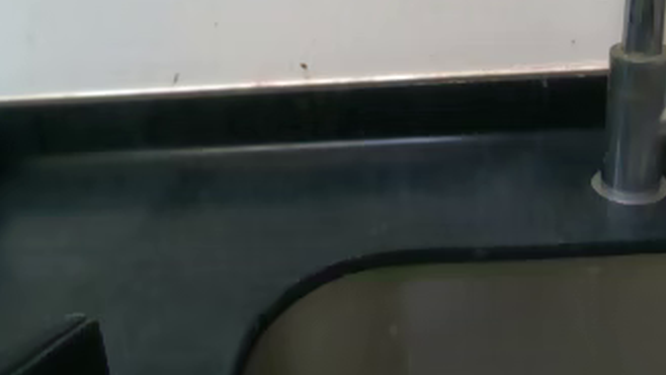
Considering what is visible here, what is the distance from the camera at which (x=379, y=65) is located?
492mm

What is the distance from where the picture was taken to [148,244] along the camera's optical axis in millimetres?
437

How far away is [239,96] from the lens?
0.508 meters

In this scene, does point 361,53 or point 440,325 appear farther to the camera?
point 361,53

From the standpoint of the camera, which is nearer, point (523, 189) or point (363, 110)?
point (523, 189)

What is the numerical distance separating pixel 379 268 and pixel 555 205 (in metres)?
0.117

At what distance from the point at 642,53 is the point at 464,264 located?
0.520 feet

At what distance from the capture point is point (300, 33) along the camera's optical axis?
1.600 ft

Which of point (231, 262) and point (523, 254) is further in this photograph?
point (231, 262)

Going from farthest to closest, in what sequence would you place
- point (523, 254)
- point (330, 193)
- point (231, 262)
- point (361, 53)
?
point (361, 53) > point (330, 193) > point (231, 262) > point (523, 254)

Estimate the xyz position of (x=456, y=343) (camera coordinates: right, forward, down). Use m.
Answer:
(0.073, 0.389, 0.091)

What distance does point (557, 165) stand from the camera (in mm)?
441

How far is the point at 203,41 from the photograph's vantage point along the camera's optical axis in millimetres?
502

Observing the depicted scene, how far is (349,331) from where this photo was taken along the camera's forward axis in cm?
38.2

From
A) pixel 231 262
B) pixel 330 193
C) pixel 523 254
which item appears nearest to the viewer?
pixel 523 254

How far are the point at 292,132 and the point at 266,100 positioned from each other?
0.032 meters

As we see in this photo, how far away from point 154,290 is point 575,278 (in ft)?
0.783

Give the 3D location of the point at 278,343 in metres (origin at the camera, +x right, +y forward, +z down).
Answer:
(-0.026, 0.353, 0.079)

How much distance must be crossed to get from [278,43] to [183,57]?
2.90 inches

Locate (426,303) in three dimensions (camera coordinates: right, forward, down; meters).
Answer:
(0.054, 0.383, 0.066)

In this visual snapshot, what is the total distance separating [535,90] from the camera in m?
0.471

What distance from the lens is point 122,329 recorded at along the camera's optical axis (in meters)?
0.370

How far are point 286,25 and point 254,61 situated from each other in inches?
1.54
